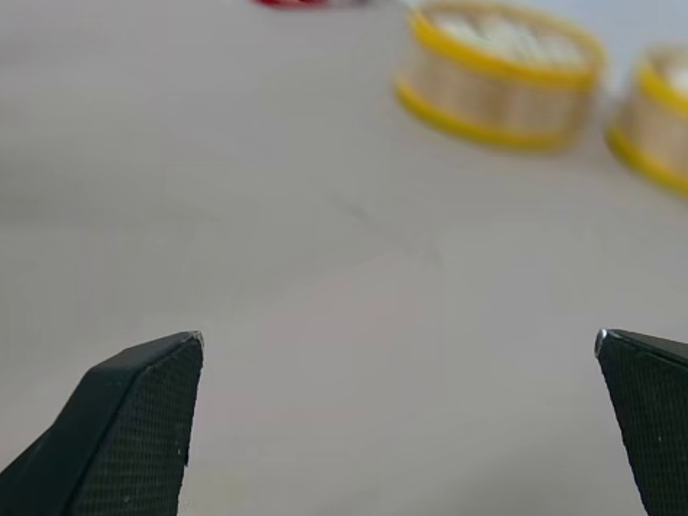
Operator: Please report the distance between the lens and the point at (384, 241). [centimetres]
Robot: 31.7 cm
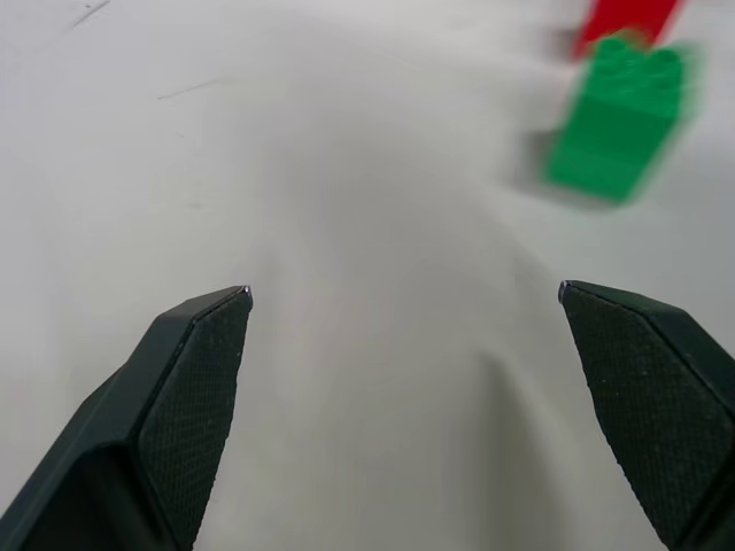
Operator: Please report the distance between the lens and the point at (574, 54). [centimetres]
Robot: 19.1 cm
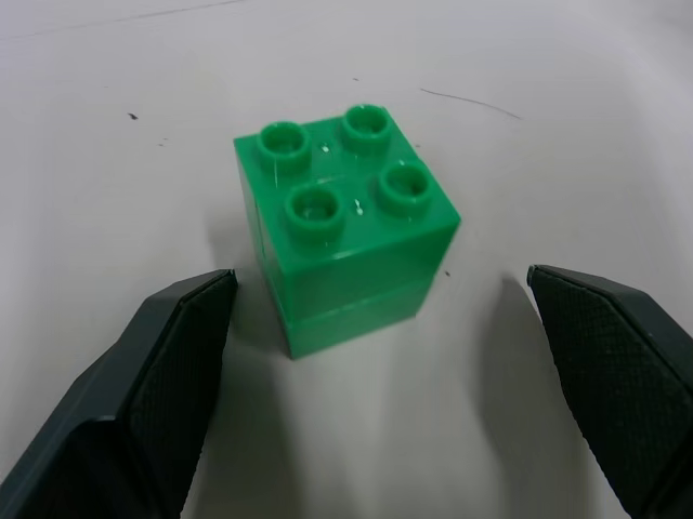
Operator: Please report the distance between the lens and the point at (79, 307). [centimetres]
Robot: 9.9 cm
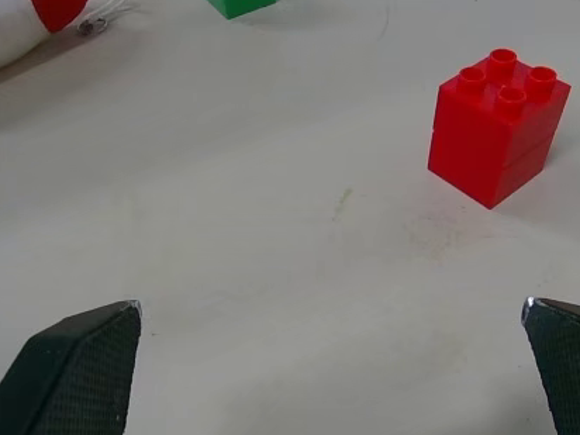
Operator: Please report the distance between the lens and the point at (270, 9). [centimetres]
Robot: 29.9 cm
